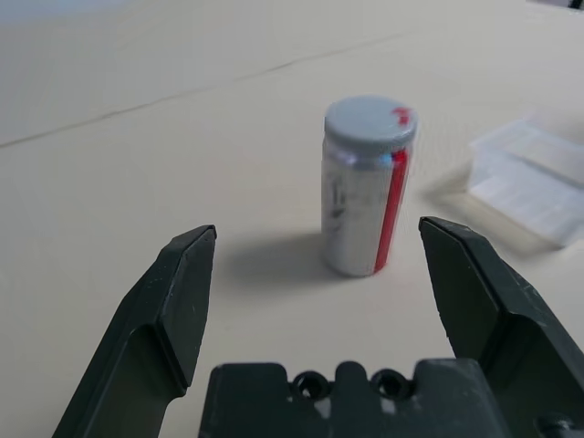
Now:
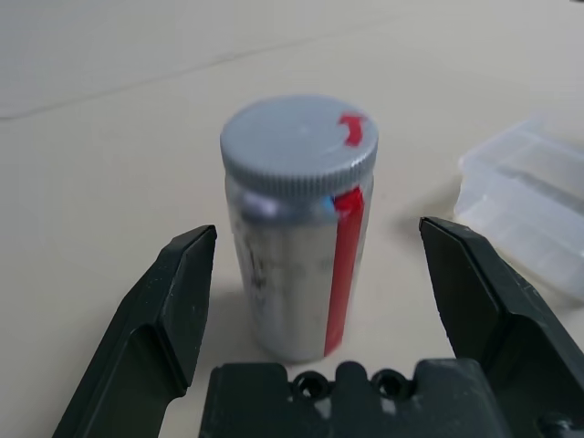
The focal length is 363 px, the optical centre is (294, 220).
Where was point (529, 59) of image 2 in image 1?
[539, 65]
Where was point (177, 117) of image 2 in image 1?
[247, 115]
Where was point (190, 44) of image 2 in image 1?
[248, 56]
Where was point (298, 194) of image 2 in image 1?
[371, 150]
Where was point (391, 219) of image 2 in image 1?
[419, 190]
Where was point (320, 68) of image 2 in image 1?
[358, 75]
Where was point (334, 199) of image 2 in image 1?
[392, 154]
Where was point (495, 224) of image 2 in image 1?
[500, 194]
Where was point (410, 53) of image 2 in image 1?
[434, 61]
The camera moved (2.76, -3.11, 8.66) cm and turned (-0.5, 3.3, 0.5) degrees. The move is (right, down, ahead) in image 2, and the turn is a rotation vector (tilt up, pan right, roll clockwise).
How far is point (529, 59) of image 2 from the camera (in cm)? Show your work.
Match in image 1: (539, 65)
Lens distortion: small
With the camera's turn undone = (539, 65) rotated by (0.5, -3.3, -0.5) degrees = (509, 65)
Parallax in x = 509 - 529 = -20 px
Pixels from centre = 509 - 294 = 215 px
Depth = (focal length * move right - pixels from centre * move ahead) / parallax = (363 * 2.76 - 215 * 8.66) / (-20) = (1001.88 - 1861.9) / (-20) = -860.02 / (-20) = 43.0 cm
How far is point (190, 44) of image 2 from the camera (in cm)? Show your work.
Match in image 1: (248, 56)
Lens distortion: small
With the camera's turn undone = (248, 56) rotated by (0.5, -3.3, -0.5) degrees = (225, 51)
Parallax in x = 225 - 190 = 35 px
Pixels from centre = 225 - 294 = -69 px
Depth = (focal length * move right - pixels from centre * move ahead) / parallax = (363 * 2.76 - (-69) * 8.66) / 35 = (1001.88 - (-597.54)) / 35 = 1599.42 / 35 = 45.7 cm
